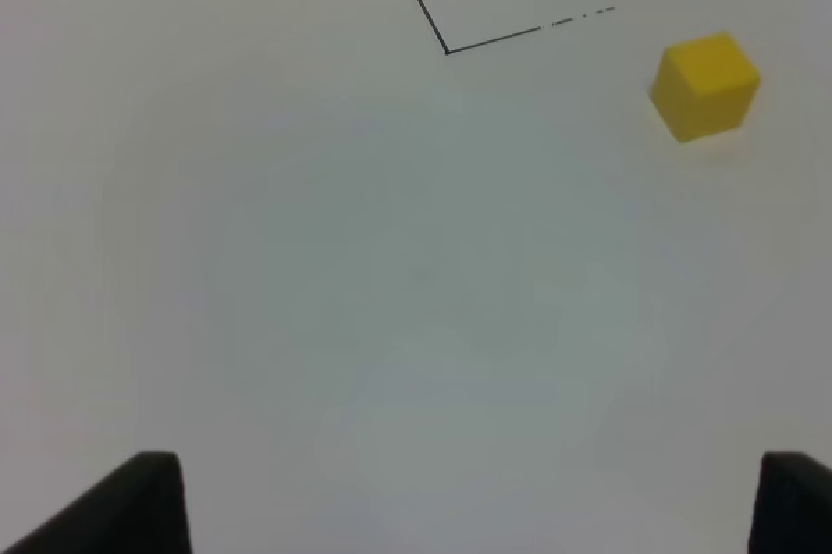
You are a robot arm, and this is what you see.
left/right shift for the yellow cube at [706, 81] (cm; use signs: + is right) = 14
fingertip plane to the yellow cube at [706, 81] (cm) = 38
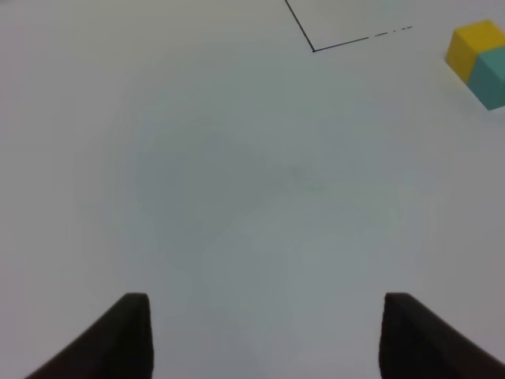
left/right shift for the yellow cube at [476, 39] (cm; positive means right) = 21
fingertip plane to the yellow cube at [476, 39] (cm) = 39
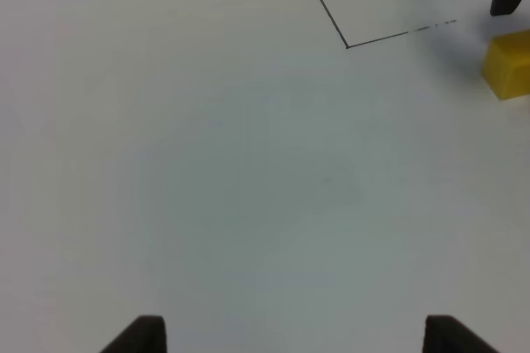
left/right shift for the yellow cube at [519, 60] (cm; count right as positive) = 20
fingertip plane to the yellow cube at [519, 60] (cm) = 36
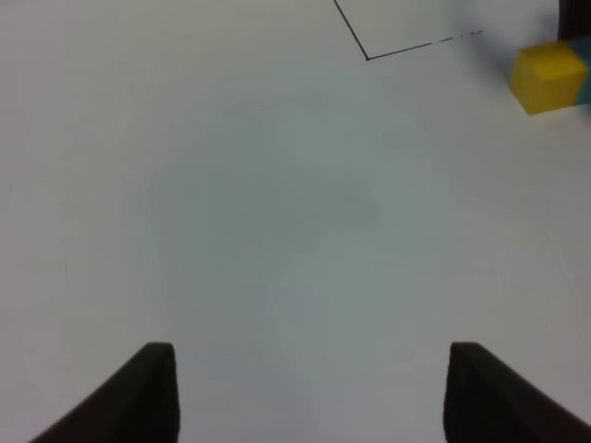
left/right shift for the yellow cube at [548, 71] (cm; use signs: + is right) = 20
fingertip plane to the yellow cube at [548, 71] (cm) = 37
